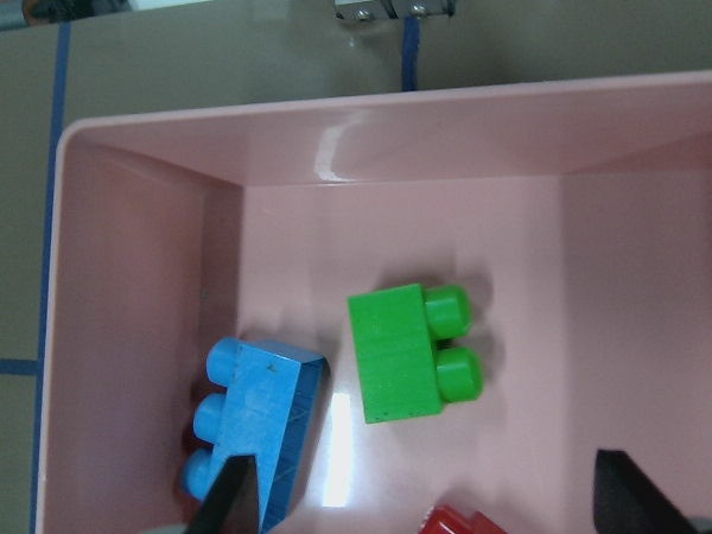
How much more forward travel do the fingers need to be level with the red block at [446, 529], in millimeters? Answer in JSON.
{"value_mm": 97}
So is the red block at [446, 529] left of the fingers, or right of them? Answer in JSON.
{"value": "right"}
